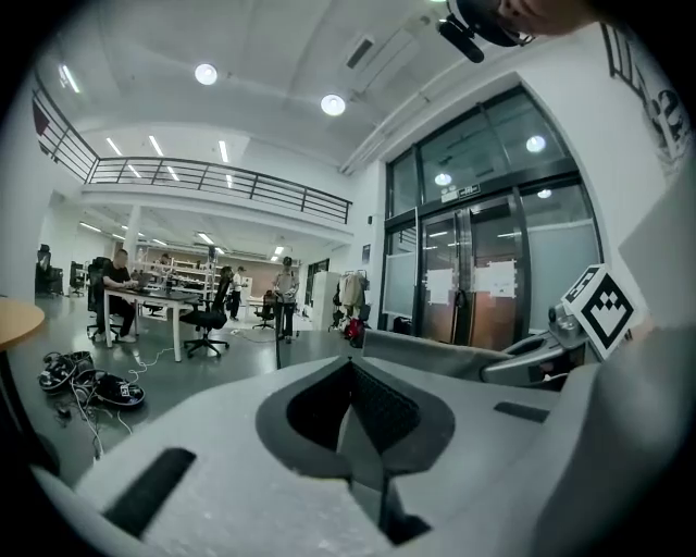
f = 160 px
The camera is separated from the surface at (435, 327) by 97 inches.
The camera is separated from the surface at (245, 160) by 134 inches.
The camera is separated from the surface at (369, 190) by 160 inches.
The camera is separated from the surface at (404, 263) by 129 inches.
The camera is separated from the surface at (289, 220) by 147 inches.
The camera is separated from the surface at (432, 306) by 102 inches.
